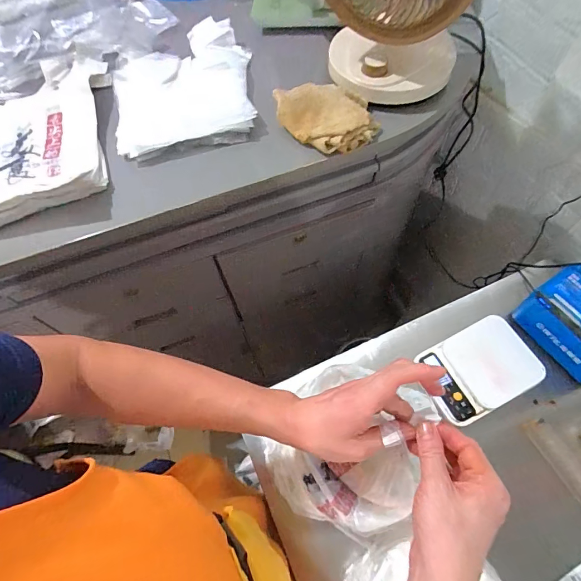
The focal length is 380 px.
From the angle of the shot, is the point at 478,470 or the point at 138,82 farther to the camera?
the point at 138,82

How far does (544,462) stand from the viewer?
2.000ft

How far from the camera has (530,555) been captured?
0.557 metres

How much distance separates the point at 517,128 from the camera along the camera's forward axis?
76.5 centimetres

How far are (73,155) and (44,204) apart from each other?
87 millimetres

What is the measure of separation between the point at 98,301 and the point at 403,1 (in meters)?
0.625

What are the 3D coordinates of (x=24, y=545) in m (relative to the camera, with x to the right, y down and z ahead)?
(-0.140, 0.134, 0.199)

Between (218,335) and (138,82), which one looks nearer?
(138,82)

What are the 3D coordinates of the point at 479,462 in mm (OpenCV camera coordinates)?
(172, 157, 344)

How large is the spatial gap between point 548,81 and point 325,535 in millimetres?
847

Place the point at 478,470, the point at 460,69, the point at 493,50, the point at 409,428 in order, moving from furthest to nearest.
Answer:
1. the point at 493,50
2. the point at 460,69
3. the point at 409,428
4. the point at 478,470

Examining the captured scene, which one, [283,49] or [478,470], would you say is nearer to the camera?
[478,470]

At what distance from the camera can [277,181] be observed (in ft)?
1.785

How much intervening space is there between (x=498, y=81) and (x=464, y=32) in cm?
17.8

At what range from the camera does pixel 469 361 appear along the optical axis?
649 millimetres

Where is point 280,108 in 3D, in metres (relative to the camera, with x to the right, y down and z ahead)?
(-0.015, -0.265, 0.550)

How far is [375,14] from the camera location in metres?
0.518

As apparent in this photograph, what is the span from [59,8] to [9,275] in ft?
1.607

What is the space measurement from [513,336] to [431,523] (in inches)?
17.59

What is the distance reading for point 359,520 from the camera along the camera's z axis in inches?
18.73

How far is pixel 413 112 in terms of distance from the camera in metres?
0.568

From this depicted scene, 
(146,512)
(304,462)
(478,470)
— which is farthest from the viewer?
(304,462)

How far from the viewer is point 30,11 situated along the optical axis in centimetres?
68.4
